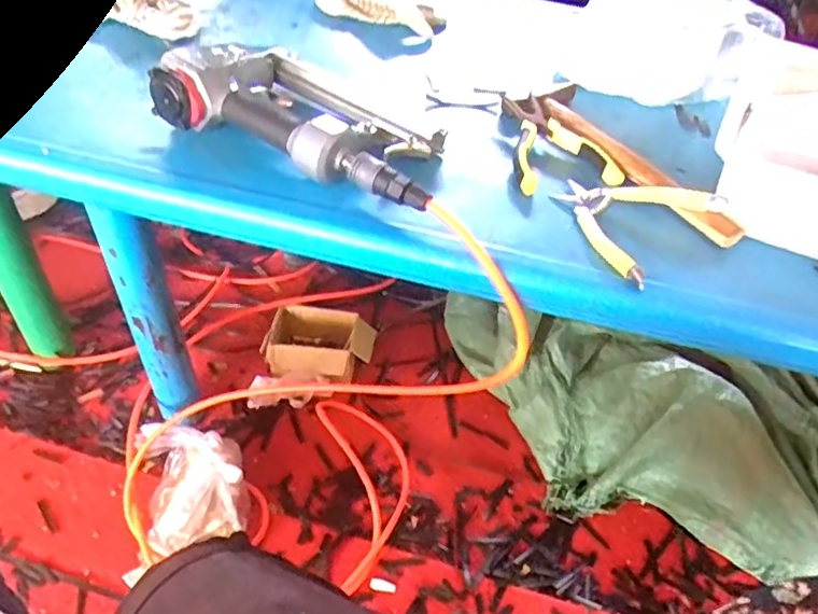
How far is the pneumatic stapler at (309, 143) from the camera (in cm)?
61.9
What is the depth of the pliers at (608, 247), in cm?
57.5
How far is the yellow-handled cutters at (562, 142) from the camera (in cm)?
66.3
